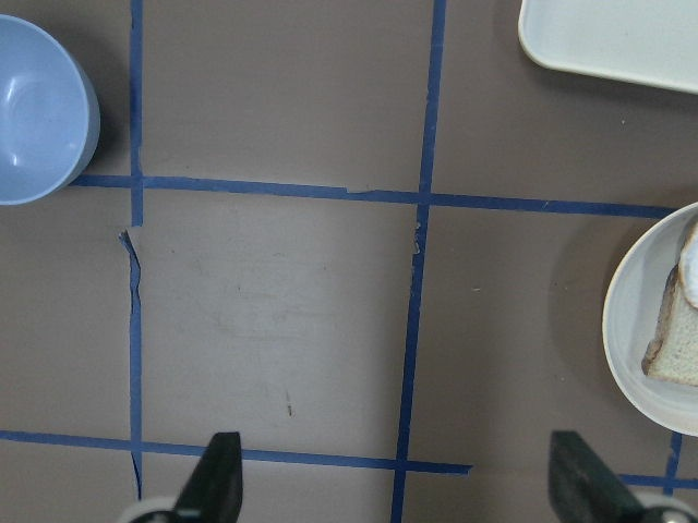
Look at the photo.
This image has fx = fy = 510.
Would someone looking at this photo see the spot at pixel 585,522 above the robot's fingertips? No.
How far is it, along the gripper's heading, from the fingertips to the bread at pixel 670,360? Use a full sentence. The axial distance from the jaws to the bread at pixel 670,360 is 25.3 centimeters.
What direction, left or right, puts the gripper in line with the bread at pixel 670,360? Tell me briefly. The bread at pixel 670,360 lies to the gripper's right.
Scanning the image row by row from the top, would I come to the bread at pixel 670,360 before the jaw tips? Yes.
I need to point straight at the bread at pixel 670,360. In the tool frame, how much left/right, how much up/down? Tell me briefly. Go 24.7 centimeters to the right and 5.1 centimeters down.
